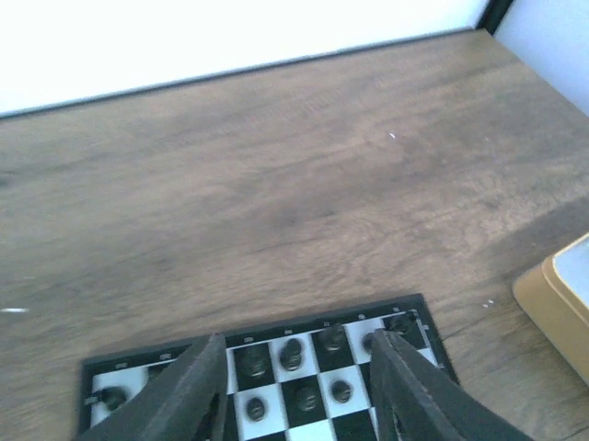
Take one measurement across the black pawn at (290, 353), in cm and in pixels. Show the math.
Actual size ≈ 2.4 cm
Edge pixels: (290, 338), (290, 370)
Size in pixels = 370 - 338 = 32 px
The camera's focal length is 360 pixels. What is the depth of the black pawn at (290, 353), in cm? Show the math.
Depth = focal length * actual size / size in pixels = 360 * 2.4 / 32 = 27.0 cm
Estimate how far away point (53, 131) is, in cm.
40.2
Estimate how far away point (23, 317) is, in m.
0.292
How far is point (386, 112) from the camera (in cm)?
47.5
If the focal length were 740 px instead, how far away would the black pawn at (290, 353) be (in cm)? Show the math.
Depth = focal length * actual size / size in pixels = 740 * 2.4 / 32 = 55.5 cm
